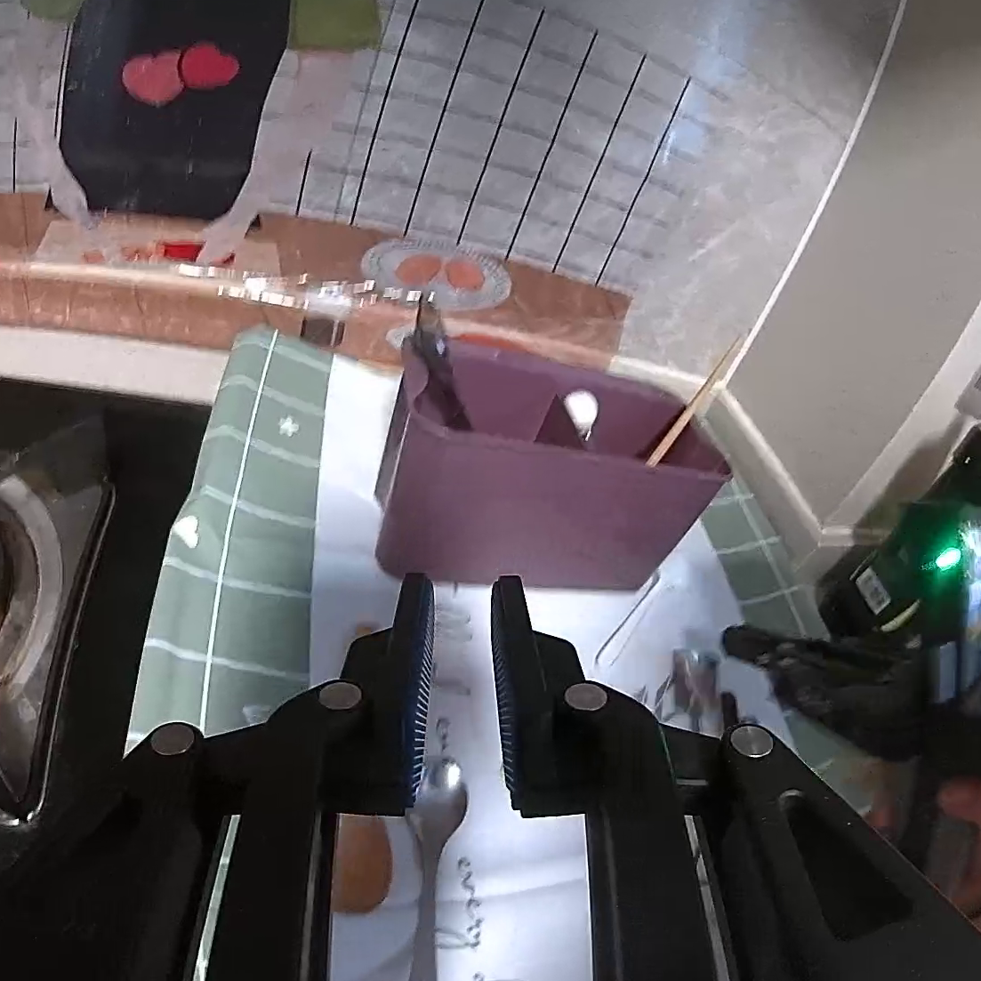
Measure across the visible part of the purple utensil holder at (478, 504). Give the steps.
Physical size ≈ 13.2 cm
Edges: (532, 585), (575, 367)
Size in pixels = √((575 − 532)² + (585 − 367)²) = 222 px
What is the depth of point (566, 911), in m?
0.177
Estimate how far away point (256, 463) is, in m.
0.315
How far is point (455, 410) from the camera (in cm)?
29.0
